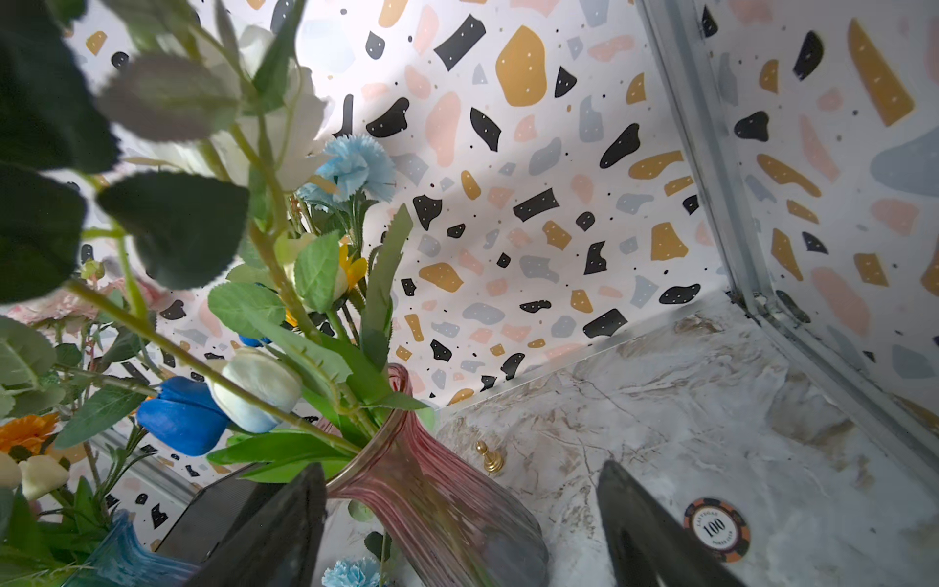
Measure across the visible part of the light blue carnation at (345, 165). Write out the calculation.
True size ≈ 4.2 cm
Edge pixels: (345, 136), (346, 199)
Size in pixels = √((346 − 345)² + (199 − 136)²) = 63 px
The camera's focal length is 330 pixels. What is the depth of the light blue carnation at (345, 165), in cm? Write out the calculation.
Distance from the camera = focal length × true size / size in pixels = 330 × 4.2 / 63 = 22.0 cm
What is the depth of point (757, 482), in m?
0.250
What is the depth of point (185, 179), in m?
0.080
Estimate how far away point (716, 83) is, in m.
0.304
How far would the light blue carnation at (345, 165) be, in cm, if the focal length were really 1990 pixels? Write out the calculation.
Distance from the camera = focal length × true size / size in pixels = 1990 × 4.2 / 63 = 132.7 cm
